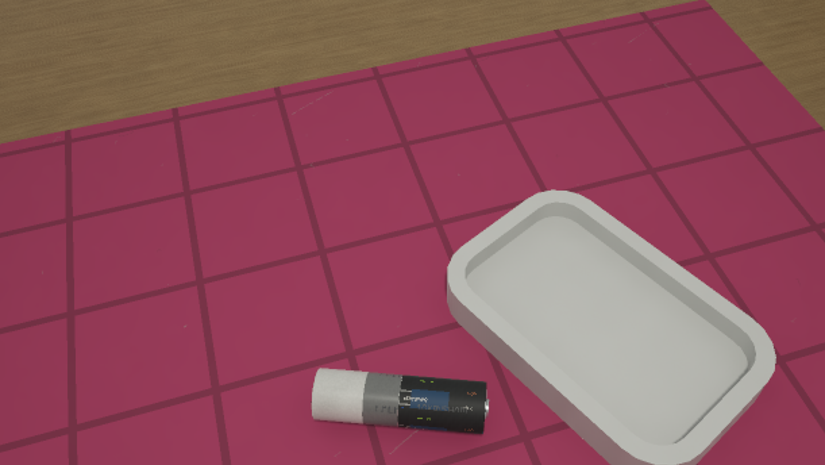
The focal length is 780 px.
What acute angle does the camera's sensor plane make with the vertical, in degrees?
Approx. 51 deg.
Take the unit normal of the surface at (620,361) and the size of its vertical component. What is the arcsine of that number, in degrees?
Approx. 90 deg.
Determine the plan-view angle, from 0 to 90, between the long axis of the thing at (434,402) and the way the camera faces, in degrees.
Approx. 82 deg.
